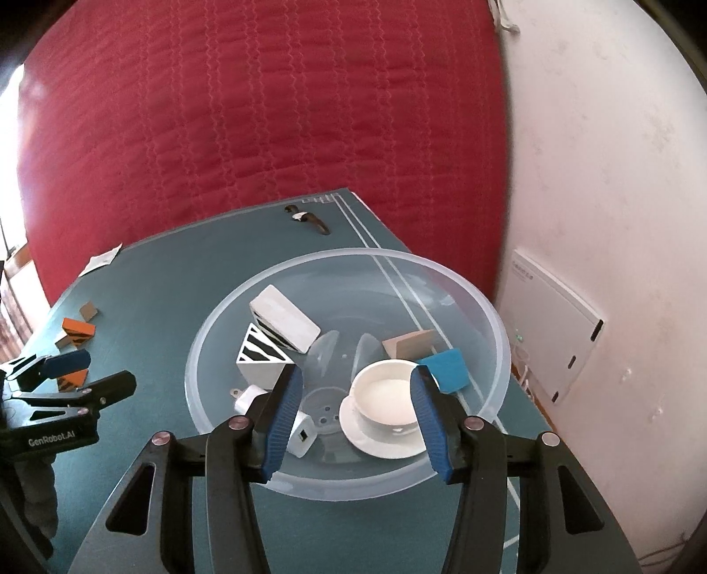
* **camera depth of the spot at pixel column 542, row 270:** 0.67 metres
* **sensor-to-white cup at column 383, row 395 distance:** 0.16 metres
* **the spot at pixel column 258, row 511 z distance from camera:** 0.11 metres
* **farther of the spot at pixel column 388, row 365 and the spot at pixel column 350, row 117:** The spot at pixel column 350, row 117
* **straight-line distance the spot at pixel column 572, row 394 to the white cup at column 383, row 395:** 0.78 metres
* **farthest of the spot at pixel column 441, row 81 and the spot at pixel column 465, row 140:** The spot at pixel column 465, row 140
